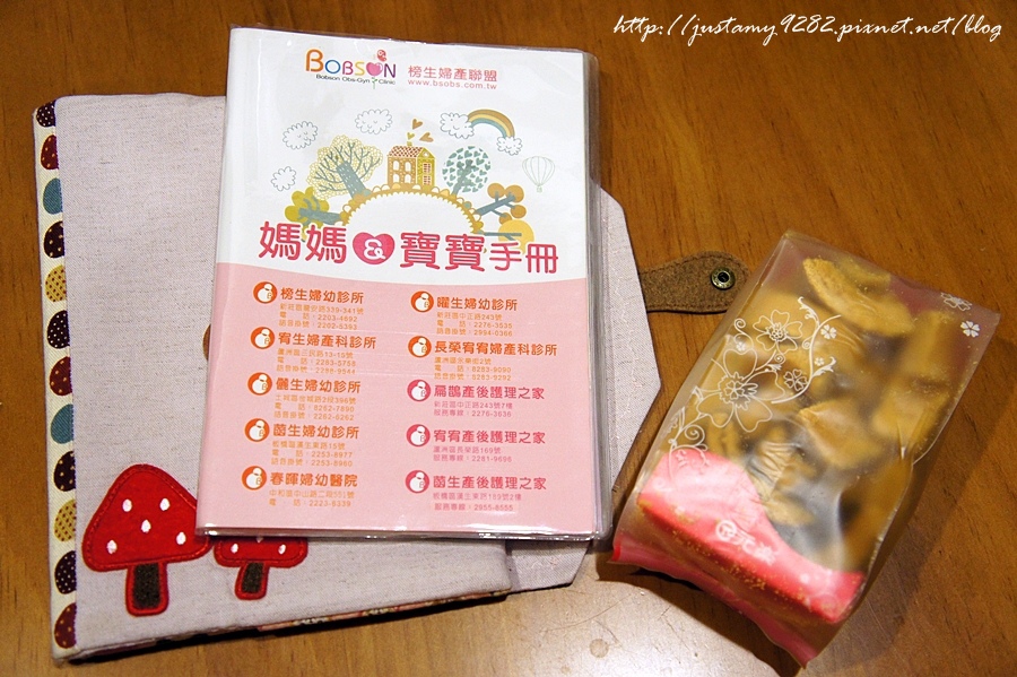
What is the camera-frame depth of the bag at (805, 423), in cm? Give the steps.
Edges: (887, 270), (720, 600)
Physical size parallel to the image plane ≈ 14.9 cm
Size in the image = √((887 − 720)² + (600 − 270)²) = 370 px
Focal length ≈ 1380 px
Depth = focal length × physical size ÷ size in the image = 1380 × 14.9 ÷ 370 = 55.6 cm
